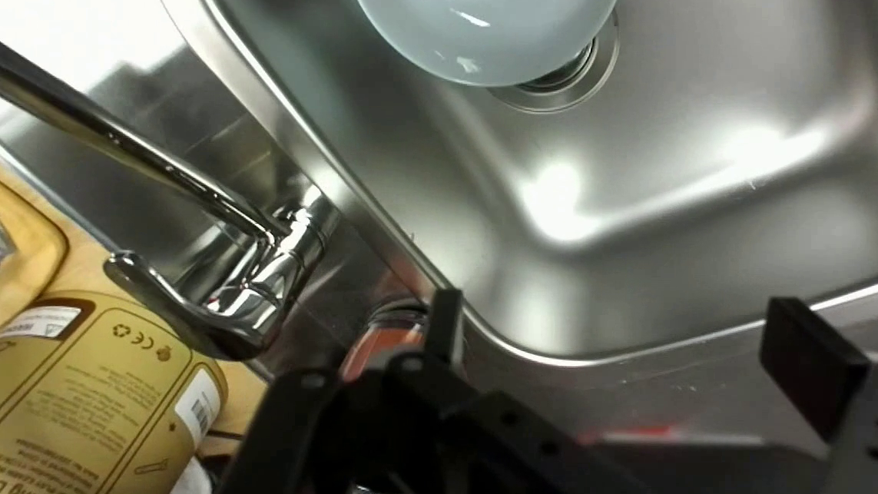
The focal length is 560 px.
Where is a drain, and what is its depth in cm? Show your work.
Pixel: (568, 85)
Edge pixels: (516, 108), (618, 44)
Size in the image = √((618 - 516)² + (108 - 44)²) = 120 px
True size ≈ 9.4 cm
Distance from the camera = focal length × true size / size in the image = 560 × 9.4 / 120 = 43.9 cm
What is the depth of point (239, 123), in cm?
37.4
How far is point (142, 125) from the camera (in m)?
0.373
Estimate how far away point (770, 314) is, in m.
0.156
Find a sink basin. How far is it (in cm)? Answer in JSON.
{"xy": [753, 166], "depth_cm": 47.5}
